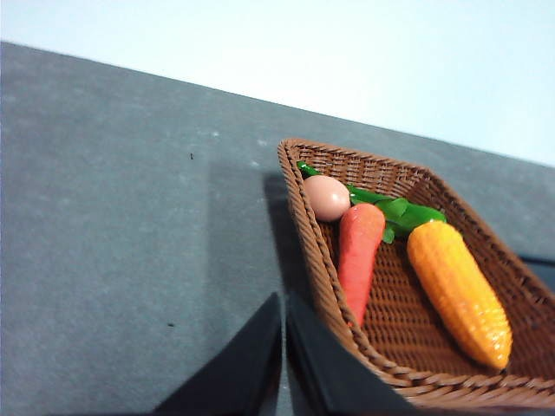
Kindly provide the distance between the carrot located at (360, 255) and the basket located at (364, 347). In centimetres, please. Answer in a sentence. As the crow flies, the carrot located at (360, 255) to the basket located at (364, 347) is 11.9 centimetres.
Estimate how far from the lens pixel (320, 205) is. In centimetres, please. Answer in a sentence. Pixel (320, 205) has a depth from the camera of 39.1 centimetres.
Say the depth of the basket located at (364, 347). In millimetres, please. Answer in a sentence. Relative to the camera, the basket located at (364, 347) sits at a depth of 206 millimetres.
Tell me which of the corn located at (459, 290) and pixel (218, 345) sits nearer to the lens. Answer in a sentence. Measured from the camera, the closer of the corn located at (459, 290) and pixel (218, 345) is pixel (218, 345).
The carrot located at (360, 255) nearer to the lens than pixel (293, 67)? yes
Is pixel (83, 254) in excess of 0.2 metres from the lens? yes
